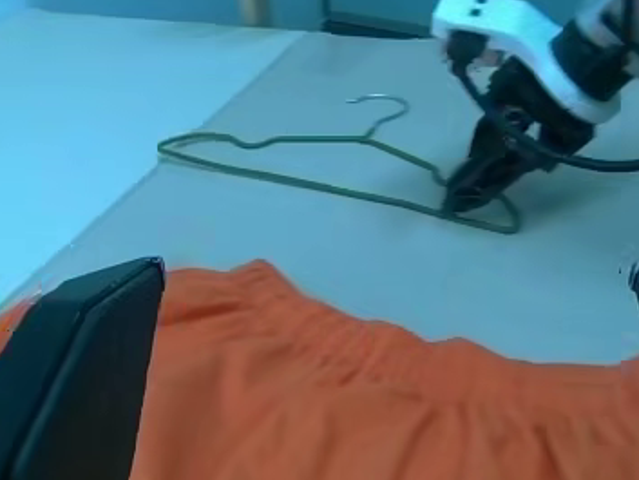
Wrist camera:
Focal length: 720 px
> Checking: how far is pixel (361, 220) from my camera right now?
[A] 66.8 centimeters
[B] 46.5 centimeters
B
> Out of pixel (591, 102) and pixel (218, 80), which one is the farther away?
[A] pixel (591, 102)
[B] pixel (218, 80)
B
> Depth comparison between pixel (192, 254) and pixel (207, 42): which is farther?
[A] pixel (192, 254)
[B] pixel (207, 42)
B
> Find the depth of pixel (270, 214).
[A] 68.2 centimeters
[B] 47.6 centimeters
B
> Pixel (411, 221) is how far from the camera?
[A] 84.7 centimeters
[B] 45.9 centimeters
B
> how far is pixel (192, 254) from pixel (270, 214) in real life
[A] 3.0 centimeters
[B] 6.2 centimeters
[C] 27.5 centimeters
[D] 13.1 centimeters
B
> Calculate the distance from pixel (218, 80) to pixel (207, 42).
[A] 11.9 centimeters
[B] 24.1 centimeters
A
